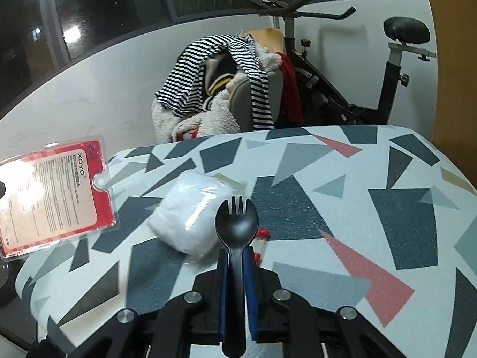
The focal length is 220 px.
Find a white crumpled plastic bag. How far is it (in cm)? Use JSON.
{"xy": [189, 216], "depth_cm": 23.5}
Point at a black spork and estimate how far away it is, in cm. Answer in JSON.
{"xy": [237, 220], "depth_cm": 14.1}
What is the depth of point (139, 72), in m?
0.910
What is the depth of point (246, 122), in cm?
69.1
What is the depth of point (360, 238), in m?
0.217
